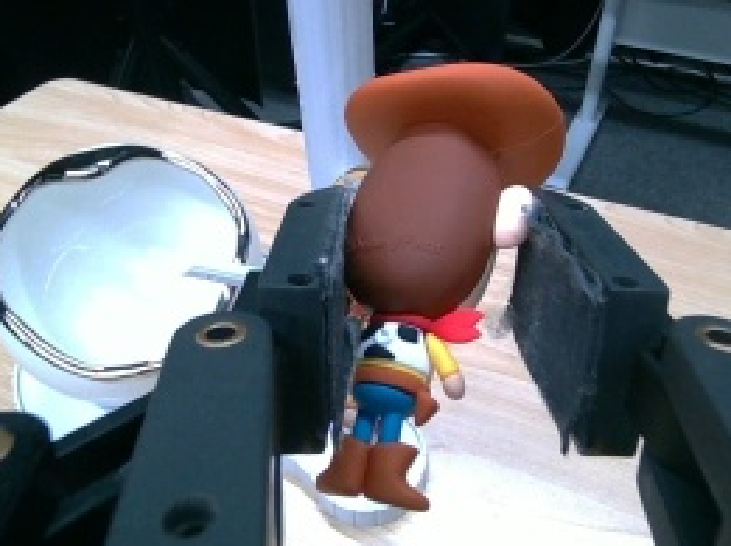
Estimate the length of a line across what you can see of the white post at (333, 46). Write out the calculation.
Real size ≈ 1.8 cm
Opposite edges: (293, 51), (374, 42)
Apparent size = √((374 − 293)² + (51 − 42)²) = 81 px
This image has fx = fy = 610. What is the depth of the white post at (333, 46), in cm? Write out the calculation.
Distance = focal length × real size / apparent size = 610 × 1.8 / 81 = 13.6 cm
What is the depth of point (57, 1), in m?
1.29
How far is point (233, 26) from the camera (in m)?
1.55
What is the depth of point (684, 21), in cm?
141.6
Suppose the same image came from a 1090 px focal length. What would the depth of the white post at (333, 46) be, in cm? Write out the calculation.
Distance = focal length × real size / apparent size = 1090 × 1.8 / 81 = 24.2 cm
